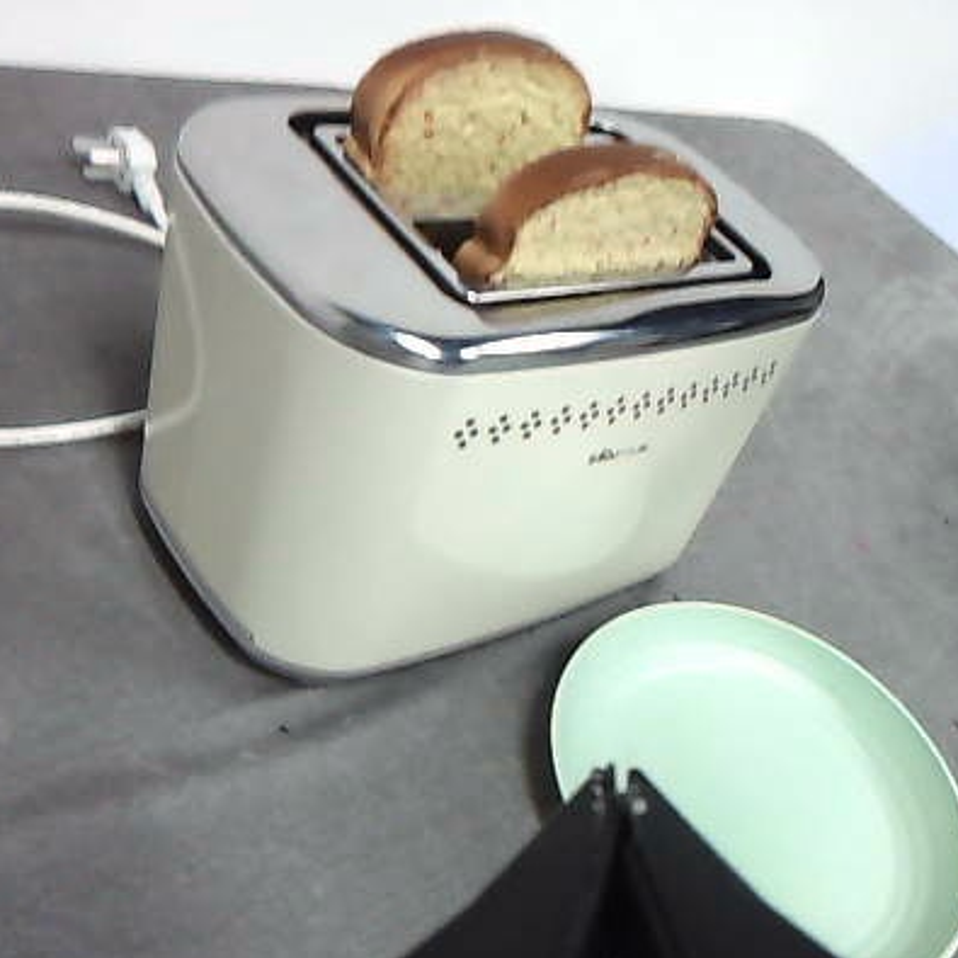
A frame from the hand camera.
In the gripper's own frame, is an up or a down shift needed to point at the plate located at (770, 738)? down
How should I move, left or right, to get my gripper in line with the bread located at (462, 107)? left
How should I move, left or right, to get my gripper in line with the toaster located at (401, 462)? left
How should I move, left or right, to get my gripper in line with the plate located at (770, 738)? right
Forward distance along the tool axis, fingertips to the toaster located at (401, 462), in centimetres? 23.8 centimetres
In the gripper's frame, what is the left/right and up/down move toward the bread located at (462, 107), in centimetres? left: 5.6 centimetres, up: 9.3 centimetres
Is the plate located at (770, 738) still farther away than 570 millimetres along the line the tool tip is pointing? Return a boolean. false
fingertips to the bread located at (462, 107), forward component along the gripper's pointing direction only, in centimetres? 32.1 centimetres
